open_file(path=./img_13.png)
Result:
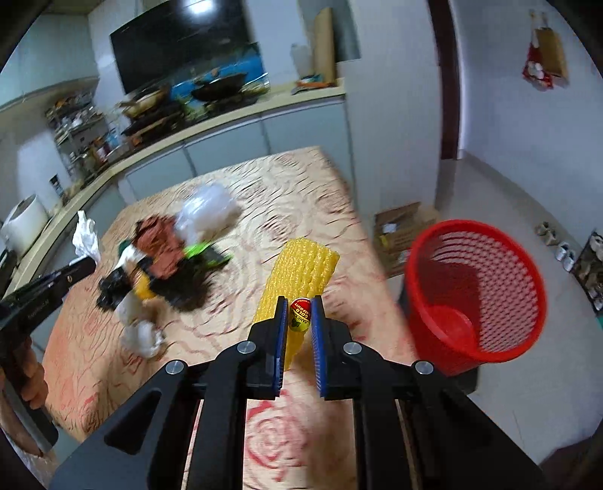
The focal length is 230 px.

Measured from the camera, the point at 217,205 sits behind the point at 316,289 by 20 centimeters.
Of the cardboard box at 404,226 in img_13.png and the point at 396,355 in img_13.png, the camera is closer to the point at 396,355 in img_13.png.
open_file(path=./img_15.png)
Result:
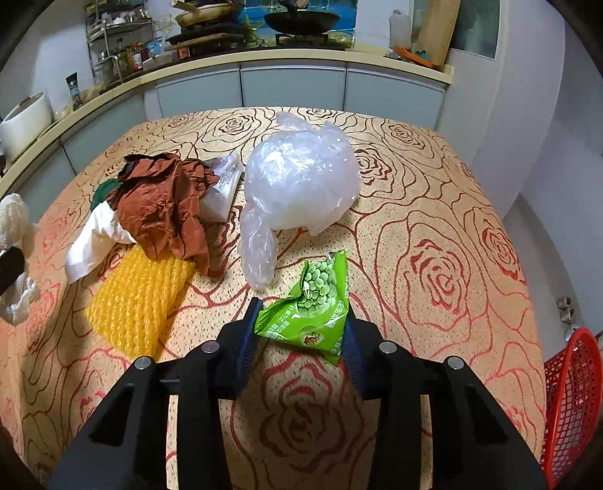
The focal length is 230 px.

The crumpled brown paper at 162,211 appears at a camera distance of 11 centimeters.
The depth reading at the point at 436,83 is 57 centimeters.
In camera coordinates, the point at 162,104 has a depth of 68 centimeters.
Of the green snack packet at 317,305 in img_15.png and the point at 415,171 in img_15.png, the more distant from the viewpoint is the point at 415,171 in img_15.png.
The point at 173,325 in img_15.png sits 12 centimeters from the camera.
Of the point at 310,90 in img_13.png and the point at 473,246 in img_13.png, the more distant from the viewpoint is the point at 310,90 in img_13.png.
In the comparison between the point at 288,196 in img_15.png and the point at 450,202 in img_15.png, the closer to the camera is the point at 288,196 in img_15.png.
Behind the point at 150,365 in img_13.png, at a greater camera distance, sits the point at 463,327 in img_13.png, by 12 centimeters.
